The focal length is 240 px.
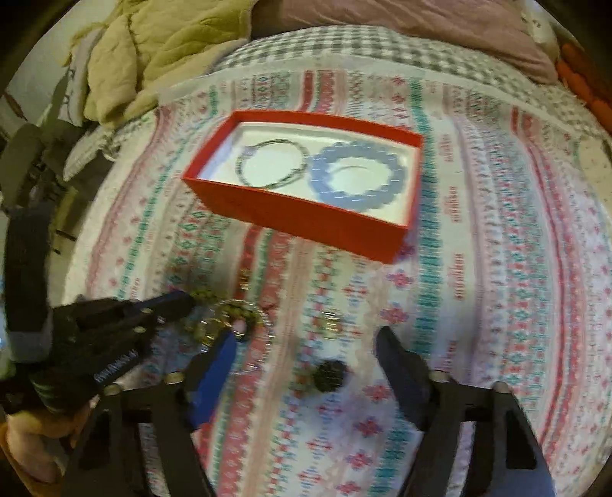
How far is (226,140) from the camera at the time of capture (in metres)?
0.191

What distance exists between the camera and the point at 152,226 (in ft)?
0.747

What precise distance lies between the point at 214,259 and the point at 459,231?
8.33 inches

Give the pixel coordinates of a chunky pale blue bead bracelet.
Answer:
[352, 176]

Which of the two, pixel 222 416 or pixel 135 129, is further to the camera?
pixel 135 129

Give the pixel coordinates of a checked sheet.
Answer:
(344, 50)

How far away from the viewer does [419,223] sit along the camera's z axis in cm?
17.9

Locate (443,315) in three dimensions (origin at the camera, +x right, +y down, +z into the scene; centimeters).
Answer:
(9.9, 3.4, 14.9)

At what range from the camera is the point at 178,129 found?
0.316 metres

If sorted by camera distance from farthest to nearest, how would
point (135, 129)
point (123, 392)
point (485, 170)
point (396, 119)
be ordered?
point (135, 129)
point (396, 119)
point (485, 170)
point (123, 392)

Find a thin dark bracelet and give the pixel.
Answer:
(271,164)

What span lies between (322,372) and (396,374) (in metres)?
0.073

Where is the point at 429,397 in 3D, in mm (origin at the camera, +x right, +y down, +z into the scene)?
(41, 44, 63)

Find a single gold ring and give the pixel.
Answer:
[330,323]

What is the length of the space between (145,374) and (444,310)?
0.261 m

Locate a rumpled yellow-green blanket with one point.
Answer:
(152,50)

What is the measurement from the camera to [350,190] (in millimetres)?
155

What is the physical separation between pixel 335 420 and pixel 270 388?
5.3cm

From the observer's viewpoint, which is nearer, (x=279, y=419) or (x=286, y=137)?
(x=279, y=419)

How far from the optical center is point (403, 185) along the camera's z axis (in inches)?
5.86

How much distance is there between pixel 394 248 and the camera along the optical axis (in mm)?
146

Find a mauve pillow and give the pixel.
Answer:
(420, 23)

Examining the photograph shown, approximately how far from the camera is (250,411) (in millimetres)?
152
